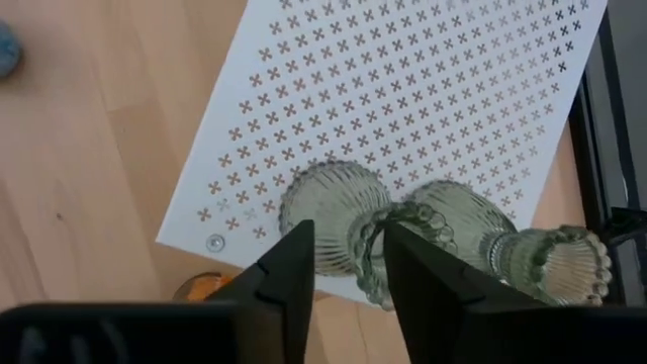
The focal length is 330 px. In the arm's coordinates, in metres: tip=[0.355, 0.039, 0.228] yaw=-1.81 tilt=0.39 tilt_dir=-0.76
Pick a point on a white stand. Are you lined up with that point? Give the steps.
White stand: at (425, 91)
Where the gripper would land: (285, 193)
Error right in the image ≈ 0.074 m
Error up in the image ≈ 0.074 m
Image right, in the arm's axes = (cos(yaw), sin(yaw)) = (cos(-1.81), sin(-1.81)) = (-0.237, -0.972)
Image up, in the arm's axes = (-sin(yaw), cos(yaw)) = (0.972, -0.237)
Move = error right · image right + error up · image up = 0.074 · (-0.237, -0.972) + 0.074 · (0.972, -0.237) = (0.054, -0.089) m
Target = tip + move = (0.355, 0.039) + (0.054, -0.089) = (0.409, -0.050) m
Distance to move = √(0.054² + (-0.089)²) = 0.104 m
Lined up (within 0.02 m)? 0.104 ≥ 0.02, so no
